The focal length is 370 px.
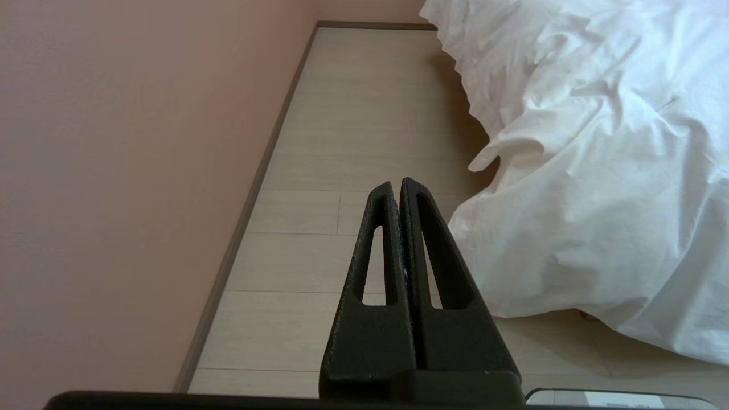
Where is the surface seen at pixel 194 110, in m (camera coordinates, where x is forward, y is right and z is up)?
(0.755, -0.346, 0.202)

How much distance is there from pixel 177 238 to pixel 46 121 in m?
0.336

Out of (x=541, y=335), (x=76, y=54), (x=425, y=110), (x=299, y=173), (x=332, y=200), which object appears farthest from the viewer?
(x=425, y=110)

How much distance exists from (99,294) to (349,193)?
79.8cm

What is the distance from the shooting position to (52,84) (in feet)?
1.353

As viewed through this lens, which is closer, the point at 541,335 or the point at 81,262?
the point at 81,262

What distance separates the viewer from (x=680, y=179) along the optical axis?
497 millimetres

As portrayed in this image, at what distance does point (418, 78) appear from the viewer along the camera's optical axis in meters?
1.936

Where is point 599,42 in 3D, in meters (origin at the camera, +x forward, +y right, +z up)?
(0.568, 0.361, 0.257)

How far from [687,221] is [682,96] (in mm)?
170

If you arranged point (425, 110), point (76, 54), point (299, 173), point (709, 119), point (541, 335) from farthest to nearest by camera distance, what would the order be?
1. point (425, 110)
2. point (299, 173)
3. point (541, 335)
4. point (709, 119)
5. point (76, 54)

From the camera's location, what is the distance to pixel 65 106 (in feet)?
1.414

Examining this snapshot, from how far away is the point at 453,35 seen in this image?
129.5cm

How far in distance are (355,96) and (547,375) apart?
1.395m

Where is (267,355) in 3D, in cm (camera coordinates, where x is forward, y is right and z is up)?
(79.3, -20.7, -31.2)

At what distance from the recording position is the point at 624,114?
0.485 m

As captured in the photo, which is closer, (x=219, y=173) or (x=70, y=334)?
(x=70, y=334)

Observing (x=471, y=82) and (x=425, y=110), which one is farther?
(x=425, y=110)

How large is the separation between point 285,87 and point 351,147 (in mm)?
421

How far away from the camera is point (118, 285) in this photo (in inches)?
21.02

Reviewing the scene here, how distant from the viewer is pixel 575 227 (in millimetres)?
540

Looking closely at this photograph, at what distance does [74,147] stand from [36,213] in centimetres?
9.4

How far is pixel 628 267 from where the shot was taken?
556 millimetres
